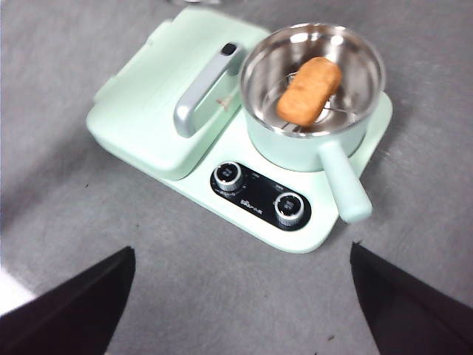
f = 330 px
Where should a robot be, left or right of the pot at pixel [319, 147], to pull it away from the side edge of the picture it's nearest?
Left
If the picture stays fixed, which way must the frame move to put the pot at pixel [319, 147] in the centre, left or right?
Right
